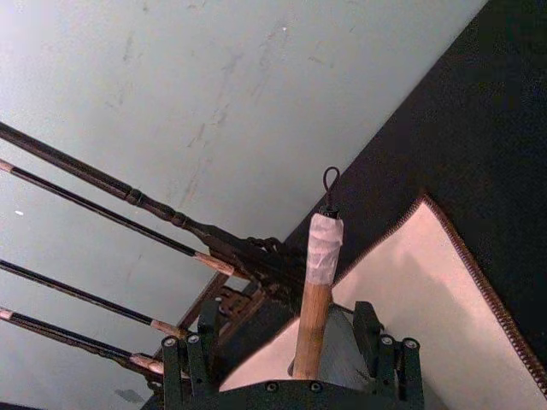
Along the viewing direction, how far away is the surface at (x=285, y=24) in centimeters? Reply in plain English.
Roughly 34.2 cm.
Identify the one closer to the camera: the surface at (x=61, y=308) or the surface at (x=193, y=168). Reply in plain English.
It's the surface at (x=193, y=168).
Under 25 cm from the camera, the surface at (x=279, y=58)? Reply YES or NO.
NO
Quick one: the surface at (x=30, y=60) or the surface at (x=293, y=219), which is farther out from the camera? Reply in plain English.
The farther one is the surface at (x=293, y=219).
What is the distance between the camera and the surface at (x=96, y=131) in centimeters? Reply in plain English.
It's about 41.7 cm away.
